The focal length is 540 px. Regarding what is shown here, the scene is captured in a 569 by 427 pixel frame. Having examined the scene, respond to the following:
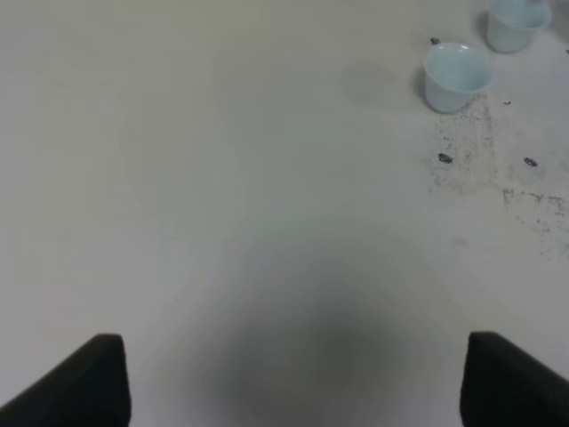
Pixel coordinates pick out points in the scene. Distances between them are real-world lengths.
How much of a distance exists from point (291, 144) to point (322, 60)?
0.348 ft

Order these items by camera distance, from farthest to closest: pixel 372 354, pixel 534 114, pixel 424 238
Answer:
pixel 534 114 → pixel 424 238 → pixel 372 354

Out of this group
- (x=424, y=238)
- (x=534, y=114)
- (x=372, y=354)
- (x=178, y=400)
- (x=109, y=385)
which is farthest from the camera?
(x=534, y=114)

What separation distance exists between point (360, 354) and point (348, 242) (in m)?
0.083

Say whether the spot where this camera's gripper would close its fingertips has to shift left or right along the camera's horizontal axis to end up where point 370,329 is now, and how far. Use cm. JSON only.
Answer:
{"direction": "right", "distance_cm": 5.0}

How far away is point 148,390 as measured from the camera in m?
0.327

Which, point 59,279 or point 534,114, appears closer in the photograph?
point 59,279

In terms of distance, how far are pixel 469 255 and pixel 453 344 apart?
7.1cm

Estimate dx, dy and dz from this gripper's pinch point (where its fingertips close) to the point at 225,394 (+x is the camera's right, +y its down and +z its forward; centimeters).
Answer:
(-4.2, 7.8, 20.6)

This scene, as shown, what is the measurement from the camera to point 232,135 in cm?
44.1

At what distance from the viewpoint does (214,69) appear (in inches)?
18.89

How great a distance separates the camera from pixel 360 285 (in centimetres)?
37.5

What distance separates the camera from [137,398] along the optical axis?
0.324 metres

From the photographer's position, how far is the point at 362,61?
1.641 ft

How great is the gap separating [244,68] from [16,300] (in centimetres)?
26.5

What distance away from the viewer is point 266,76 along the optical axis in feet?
1.577

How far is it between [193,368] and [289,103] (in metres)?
0.238

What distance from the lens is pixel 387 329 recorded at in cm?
35.9

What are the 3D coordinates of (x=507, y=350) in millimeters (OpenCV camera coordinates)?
(44, 27, 110)

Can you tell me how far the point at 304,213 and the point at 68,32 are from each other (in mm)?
280

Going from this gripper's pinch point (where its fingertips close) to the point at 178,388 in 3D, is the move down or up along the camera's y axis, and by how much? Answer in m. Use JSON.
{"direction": "down", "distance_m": 0.074}

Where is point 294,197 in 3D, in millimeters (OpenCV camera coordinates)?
(4, -15, 412)

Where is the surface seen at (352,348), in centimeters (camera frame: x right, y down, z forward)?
(4.1, 8.5, 35.0)

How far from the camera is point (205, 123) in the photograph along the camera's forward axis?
0.446m

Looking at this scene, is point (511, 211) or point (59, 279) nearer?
point (59, 279)

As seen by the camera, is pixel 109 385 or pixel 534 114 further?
pixel 534 114

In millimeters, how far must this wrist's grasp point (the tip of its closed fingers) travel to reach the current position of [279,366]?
227
